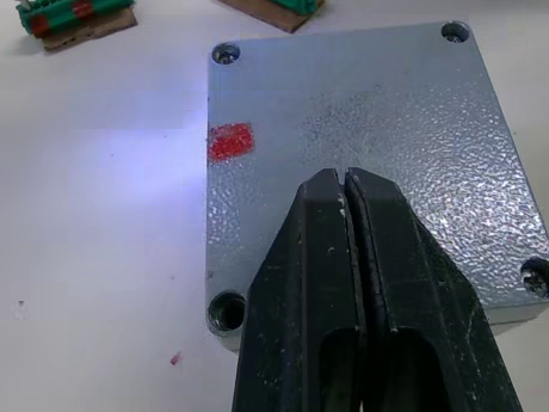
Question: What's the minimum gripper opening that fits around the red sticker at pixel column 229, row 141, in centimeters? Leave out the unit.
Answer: 1.1

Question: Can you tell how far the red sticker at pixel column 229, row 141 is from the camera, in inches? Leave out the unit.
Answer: 4.4

